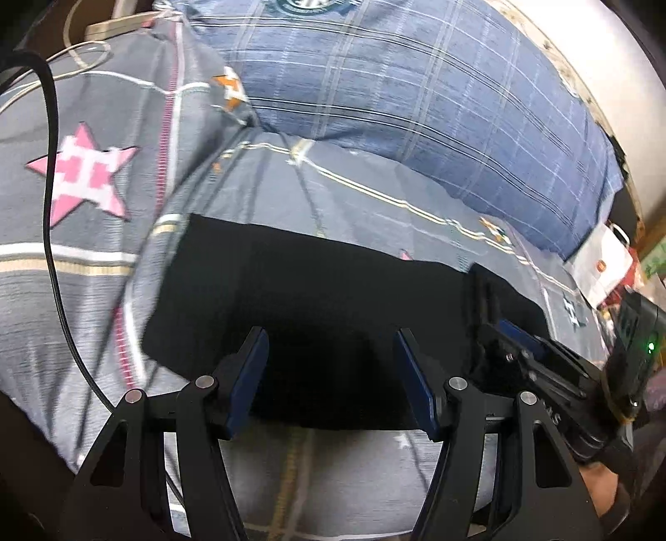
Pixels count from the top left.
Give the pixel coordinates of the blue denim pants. I can't see the blue denim pants here.
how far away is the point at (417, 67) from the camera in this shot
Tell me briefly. Close to 31.2cm.
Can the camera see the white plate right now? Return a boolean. false
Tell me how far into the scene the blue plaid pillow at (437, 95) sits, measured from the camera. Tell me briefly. It's about 34.0cm away.
